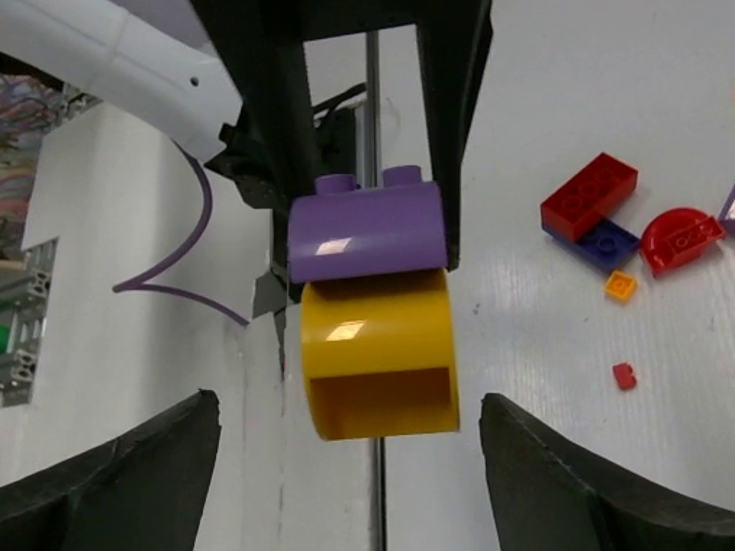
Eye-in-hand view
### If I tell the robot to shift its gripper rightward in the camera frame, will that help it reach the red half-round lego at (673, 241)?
yes

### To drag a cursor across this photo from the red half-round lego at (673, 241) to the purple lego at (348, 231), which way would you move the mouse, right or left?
left

